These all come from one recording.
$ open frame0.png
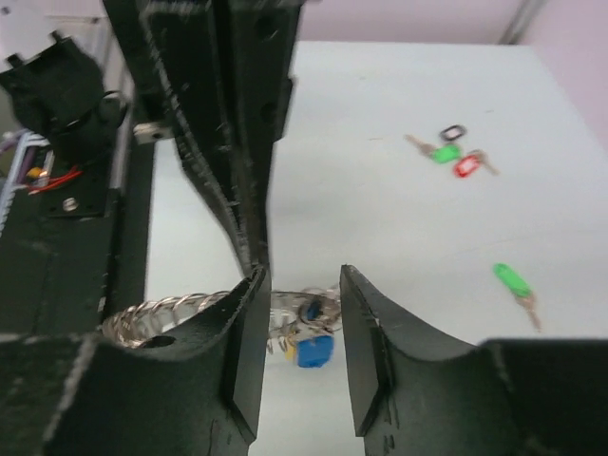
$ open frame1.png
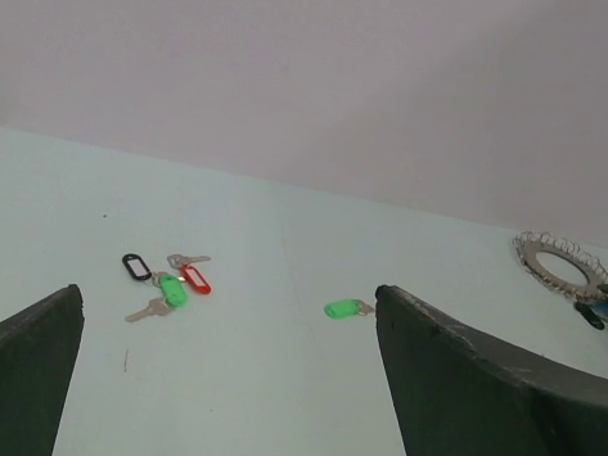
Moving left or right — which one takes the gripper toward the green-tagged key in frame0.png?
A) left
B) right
B) right

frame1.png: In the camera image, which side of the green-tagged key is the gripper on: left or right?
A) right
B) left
A) right

